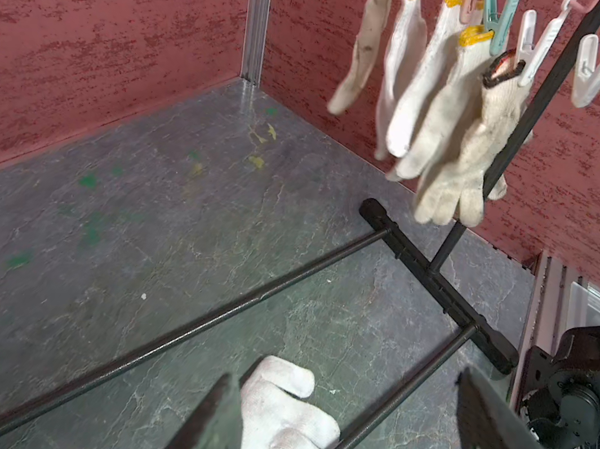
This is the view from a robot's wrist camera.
Prompt: To come at the dirty cream glove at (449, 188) from its side facing the gripper, should you approach it from its left or right, in the camera's view?
a) left
b) right
Response: a)

Prompt: If this photo were rotated 90 degrees clockwise, would the dirty cream glove end up below or above the white clothespin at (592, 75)?
a) above
b) below
Response: a)

Prompt: To blur out the white clothespin for privacy, which half of the image can stay sharp, left or right?
a) right
b) left
Response: b)

Prompt: Scanning the photo bottom row first and moving up, which gets encountered earlier, the dirty cream glove or the white clothespin?
a) the white clothespin
b) the dirty cream glove
Response: b)

